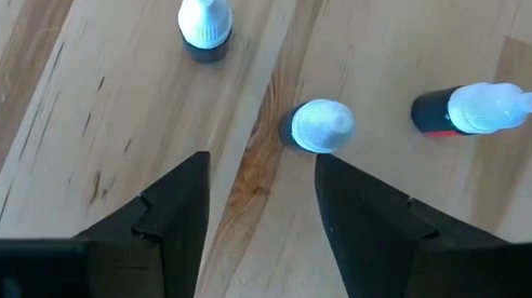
**Would a 1 inch advance of the TCP along its approach vector fall short of the bottle near (483, 107)? True or false?**
False.

**Give me the fingertip distance to the white cap near (204, 16). Use inches. Leave out the unit.**
2.0

**With depth held fixed, what translation aligns the gripper with the bottle near (483, 107) (inches)?**
right 2.8, up 0.7

